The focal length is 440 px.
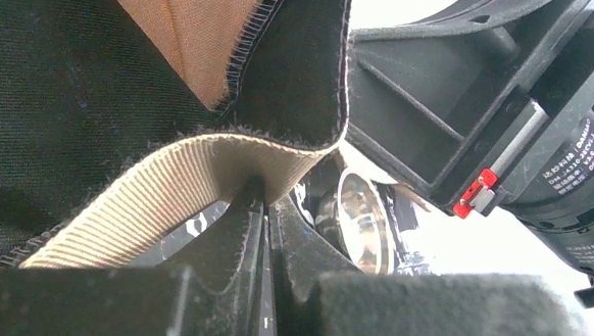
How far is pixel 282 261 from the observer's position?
8.4 cm

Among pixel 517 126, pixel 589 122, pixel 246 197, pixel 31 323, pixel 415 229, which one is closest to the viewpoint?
pixel 31 323

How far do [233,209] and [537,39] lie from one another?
0.128 metres

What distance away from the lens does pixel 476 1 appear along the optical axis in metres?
0.188

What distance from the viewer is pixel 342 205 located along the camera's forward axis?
0.522m

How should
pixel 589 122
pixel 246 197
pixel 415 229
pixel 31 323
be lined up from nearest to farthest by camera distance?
pixel 31 323
pixel 246 197
pixel 589 122
pixel 415 229

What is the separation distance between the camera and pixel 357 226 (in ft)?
1.755

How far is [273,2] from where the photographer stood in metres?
0.141

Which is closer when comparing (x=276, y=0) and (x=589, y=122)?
(x=276, y=0)

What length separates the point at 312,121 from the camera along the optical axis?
12.7 centimetres

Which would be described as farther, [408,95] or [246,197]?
[408,95]

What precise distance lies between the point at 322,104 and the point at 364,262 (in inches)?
16.25

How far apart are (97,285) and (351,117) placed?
13.8 cm

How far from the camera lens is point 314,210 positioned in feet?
1.572

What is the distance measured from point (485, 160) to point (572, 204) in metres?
0.061

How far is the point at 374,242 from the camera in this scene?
53.2cm

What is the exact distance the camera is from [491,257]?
0.766 meters

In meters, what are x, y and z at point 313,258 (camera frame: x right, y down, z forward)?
(0.003, 0.017, 0.085)

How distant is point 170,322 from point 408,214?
766 millimetres

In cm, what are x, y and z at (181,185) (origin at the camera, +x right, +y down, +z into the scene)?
(-3.3, 0.5, 12.5)

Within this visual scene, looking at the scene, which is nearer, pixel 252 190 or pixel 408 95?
pixel 252 190

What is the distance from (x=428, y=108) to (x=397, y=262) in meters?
0.515

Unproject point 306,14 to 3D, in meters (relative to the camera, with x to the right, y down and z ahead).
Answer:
(0.003, -0.046, 0.131)
